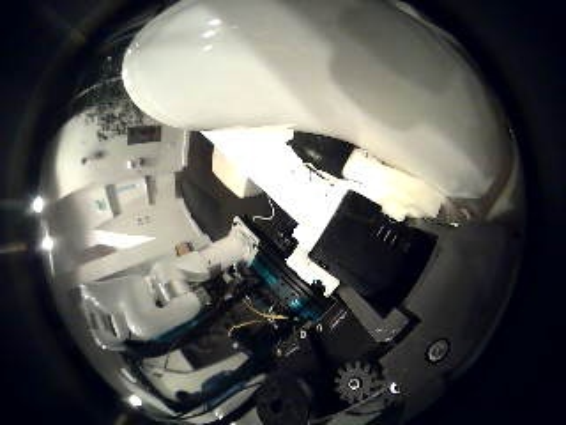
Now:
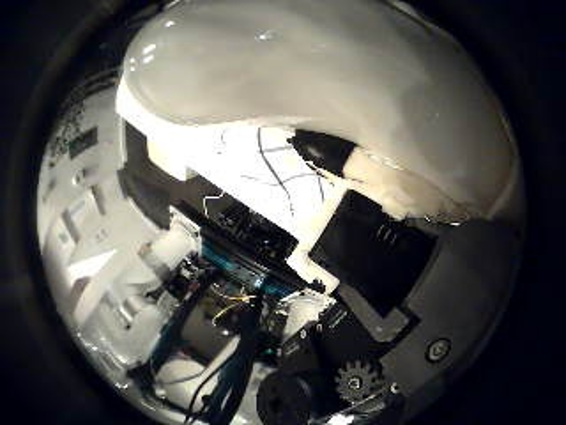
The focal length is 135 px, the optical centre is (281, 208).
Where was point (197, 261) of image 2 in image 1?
[241, 269]
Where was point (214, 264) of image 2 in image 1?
[259, 276]
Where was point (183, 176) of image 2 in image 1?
[240, 193]
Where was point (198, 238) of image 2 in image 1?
[254, 249]
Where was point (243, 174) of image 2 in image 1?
[309, 203]
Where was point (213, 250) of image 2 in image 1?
[262, 263]
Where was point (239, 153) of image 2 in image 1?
[309, 185]
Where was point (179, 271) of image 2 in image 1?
[222, 274]
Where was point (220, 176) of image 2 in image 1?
[287, 201]
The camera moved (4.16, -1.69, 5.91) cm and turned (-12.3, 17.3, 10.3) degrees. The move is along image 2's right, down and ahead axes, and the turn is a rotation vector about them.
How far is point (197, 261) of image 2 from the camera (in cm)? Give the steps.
Same point in image 1: (241, 269)
Lens distortion: too large to triangulate
Depth ~ 42.0 cm
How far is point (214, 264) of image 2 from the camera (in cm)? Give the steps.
Same point in image 1: (259, 276)
Lens distortion: too large to triangulate
Depth ~ 42.7 cm
